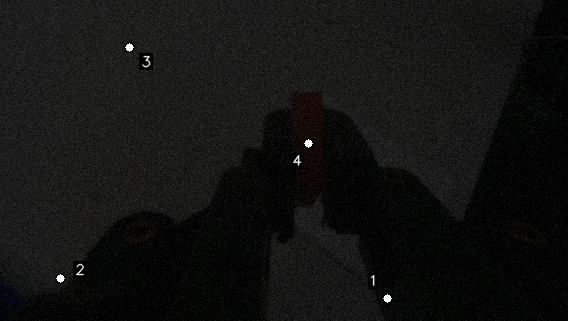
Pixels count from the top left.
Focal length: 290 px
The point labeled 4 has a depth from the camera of 0.105 meters.
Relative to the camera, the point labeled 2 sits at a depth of 0.177 meters.
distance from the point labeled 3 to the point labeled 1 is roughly 0.279 meters
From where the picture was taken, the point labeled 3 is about 0.255 meters away.
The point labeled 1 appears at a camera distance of 0.071 meters.
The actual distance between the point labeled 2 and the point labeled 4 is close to 0.181 meters.
